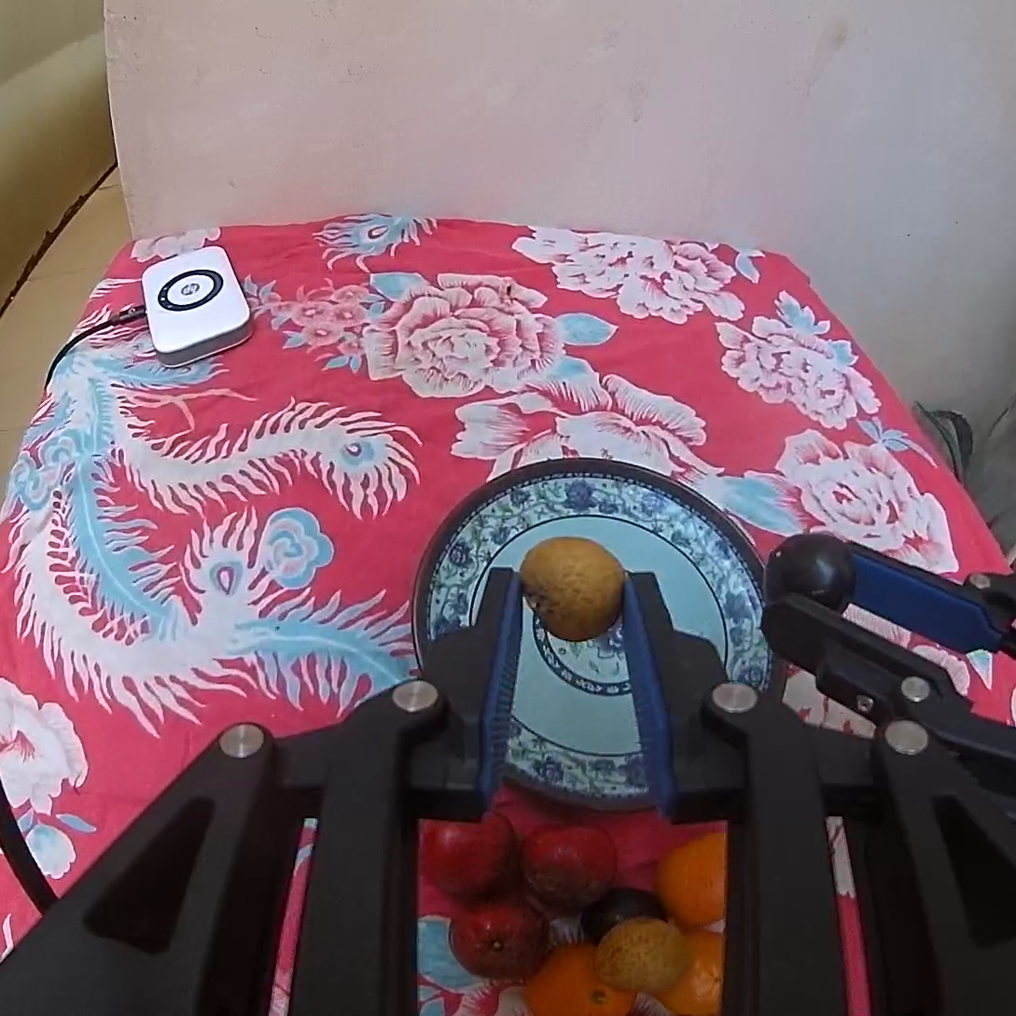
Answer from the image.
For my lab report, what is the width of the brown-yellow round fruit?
0.021 m.

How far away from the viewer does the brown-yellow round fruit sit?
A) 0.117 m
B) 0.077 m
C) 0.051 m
A)

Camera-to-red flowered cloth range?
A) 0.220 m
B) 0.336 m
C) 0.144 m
A)

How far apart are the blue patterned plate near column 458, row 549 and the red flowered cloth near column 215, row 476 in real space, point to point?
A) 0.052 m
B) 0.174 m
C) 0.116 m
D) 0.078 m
C)

